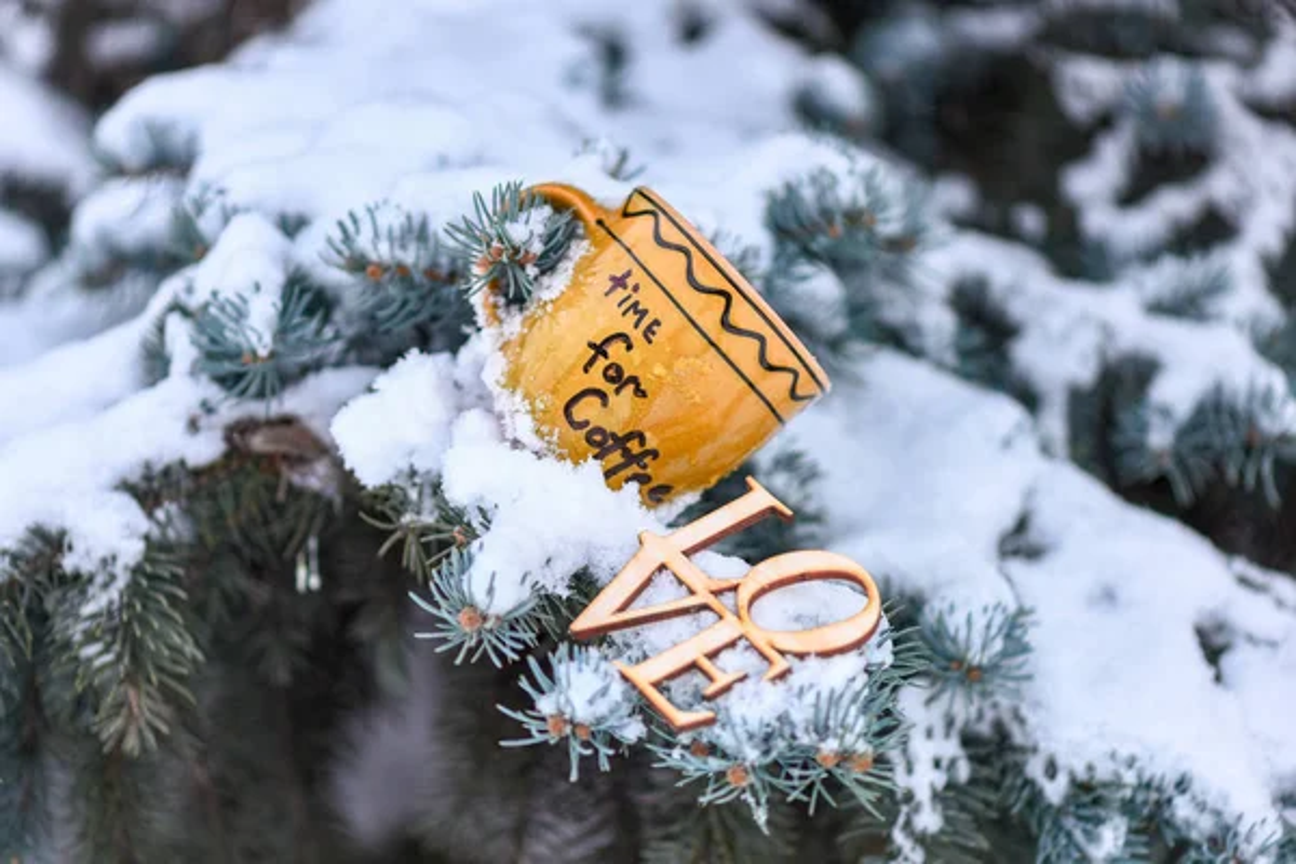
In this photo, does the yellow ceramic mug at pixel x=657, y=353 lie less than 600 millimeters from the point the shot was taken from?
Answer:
Yes
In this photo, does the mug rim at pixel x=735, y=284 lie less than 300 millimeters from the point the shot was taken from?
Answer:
No
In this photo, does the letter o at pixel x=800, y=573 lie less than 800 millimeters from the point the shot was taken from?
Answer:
Yes
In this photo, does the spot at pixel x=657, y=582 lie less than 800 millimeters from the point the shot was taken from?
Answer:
Yes
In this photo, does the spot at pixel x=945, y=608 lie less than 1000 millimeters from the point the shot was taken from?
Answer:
Yes
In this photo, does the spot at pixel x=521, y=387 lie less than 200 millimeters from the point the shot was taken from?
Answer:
No
